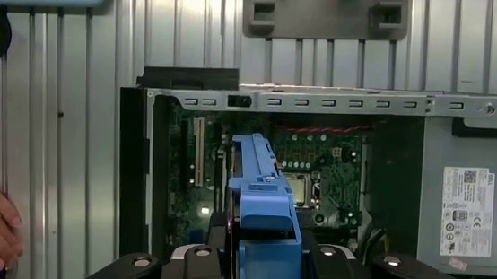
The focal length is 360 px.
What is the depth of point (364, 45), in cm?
45.7
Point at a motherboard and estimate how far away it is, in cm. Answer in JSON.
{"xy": [320, 158], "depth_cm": 45.2}
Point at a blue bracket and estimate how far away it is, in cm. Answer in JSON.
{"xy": [270, 259], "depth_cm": 12.3}
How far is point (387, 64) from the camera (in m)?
0.455
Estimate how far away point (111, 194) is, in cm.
48.7
